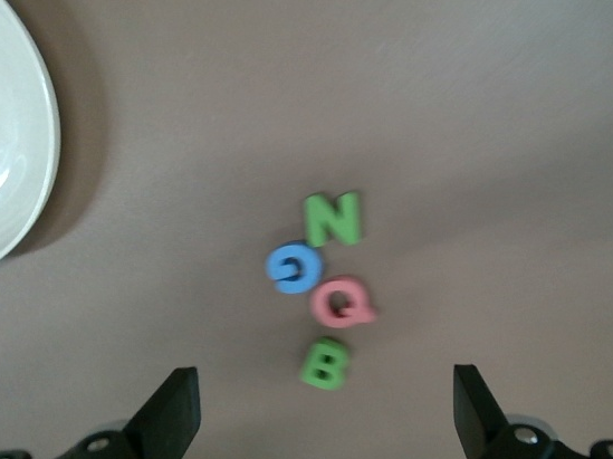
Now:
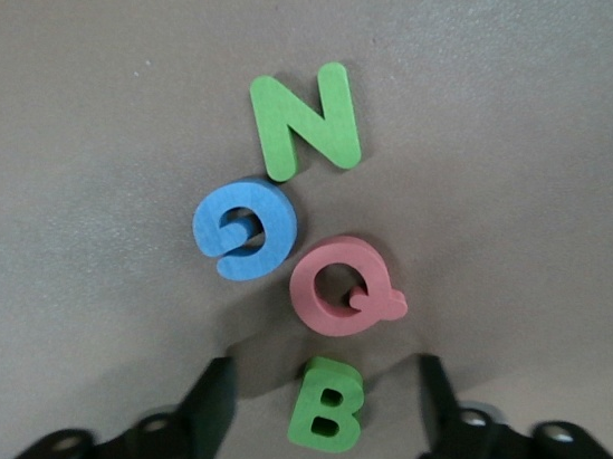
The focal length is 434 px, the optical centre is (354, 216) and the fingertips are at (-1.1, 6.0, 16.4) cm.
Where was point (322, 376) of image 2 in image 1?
[323, 347]
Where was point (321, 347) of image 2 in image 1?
[324, 332]
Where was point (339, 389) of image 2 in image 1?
[333, 355]
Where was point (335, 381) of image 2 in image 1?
[331, 351]
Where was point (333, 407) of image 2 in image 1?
[328, 364]
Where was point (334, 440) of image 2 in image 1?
[327, 382]
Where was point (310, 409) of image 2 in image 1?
[315, 364]
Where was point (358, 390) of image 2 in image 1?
[345, 356]
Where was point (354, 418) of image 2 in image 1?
[341, 371]
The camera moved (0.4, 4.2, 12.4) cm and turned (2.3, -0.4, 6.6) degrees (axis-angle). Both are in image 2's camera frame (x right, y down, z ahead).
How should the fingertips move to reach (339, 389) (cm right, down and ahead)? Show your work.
Match in image 1: (333, 355)
Lens distortion: small, but the point shifts too little to triangulate reliably
Estimated depth ~ 14.7 cm
Right of the camera = (x - centre x) * depth / focal length = (339 - 354) * 14.7 / 434 = -0.5 cm
Down from the camera = (y - centre y) * depth / focal length = (389 - 216) * 14.7 / 434 = 5.9 cm
From the fingertips = (right, down, depth) - fingertips = (-0.5, 5.9, 14.7) - (-1.1, 6.0, 16.4) = (0.6, -0.1, -1.7) cm
Between the fingers? yes
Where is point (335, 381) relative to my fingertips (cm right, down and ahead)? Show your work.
Match in image 1: (331, 351)
Lens distortion: small, but the point shifts too little to triangulate reliably
Estimated depth ~ 14.7 cm
Right of the camera = (x - centre x) * depth / focal length = (335 - 354) * 14.7 / 434 = -0.6 cm
Down from the camera = (y - centre y) * depth / focal length = (381 - 216) * 14.7 / 434 = 5.6 cm
From the fingertips = (right, down, depth) - fingertips = (-0.6, 5.6, 14.7) - (-1.1, 6.0, 16.4) = (0.5, -0.4, -1.7) cm
Between the fingers? yes
